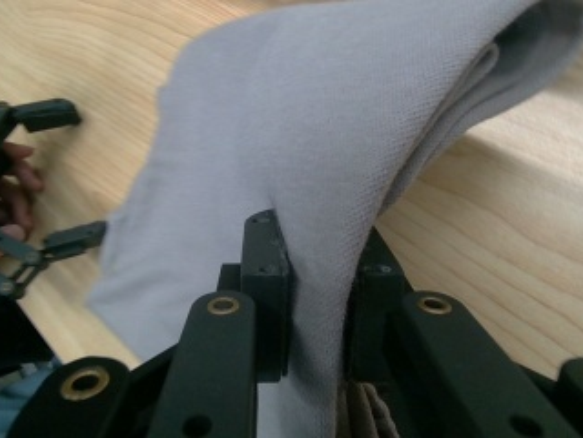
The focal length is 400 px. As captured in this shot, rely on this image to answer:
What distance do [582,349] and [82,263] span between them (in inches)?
11.59

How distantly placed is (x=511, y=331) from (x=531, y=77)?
102mm

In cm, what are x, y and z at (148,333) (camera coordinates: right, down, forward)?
(-8.4, 6.7, 22.7)

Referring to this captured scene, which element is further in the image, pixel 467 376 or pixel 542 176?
pixel 542 176

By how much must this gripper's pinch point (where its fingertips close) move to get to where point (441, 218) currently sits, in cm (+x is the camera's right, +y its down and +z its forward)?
(6.1, -0.9, 6.1)

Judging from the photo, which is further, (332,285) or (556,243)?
(556,243)

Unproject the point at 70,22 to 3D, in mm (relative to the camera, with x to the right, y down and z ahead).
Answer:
(-177, -157, 306)

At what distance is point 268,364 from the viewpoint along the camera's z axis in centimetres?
8.2

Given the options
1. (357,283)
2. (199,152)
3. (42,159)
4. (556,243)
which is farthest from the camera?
(42,159)

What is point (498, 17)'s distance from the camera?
73 millimetres

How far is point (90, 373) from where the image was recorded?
0.183 feet

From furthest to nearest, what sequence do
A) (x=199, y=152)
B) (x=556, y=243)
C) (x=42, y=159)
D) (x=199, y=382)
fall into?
(x=42, y=159) → (x=199, y=152) → (x=556, y=243) → (x=199, y=382)

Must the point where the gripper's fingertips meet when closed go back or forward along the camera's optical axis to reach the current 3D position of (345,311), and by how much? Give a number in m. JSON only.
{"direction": "back", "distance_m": 0.031}

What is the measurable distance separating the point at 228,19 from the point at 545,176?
7.26 inches

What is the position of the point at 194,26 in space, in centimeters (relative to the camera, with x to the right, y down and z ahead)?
(-6.1, -12.0, 24.3)

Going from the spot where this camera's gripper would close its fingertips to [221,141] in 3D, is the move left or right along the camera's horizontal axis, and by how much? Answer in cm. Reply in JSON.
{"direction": "left", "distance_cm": 4.0}

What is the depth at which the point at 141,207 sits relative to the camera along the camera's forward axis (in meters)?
0.234

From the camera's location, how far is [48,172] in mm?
311

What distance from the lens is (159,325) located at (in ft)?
0.732

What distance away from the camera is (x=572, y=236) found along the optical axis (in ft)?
0.500

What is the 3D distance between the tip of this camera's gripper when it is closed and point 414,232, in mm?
83

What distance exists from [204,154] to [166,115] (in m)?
0.041

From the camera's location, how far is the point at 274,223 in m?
0.101

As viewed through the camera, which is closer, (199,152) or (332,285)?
(332,285)

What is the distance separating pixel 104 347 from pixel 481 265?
9.57 inches

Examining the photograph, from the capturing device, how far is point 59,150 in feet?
1.000
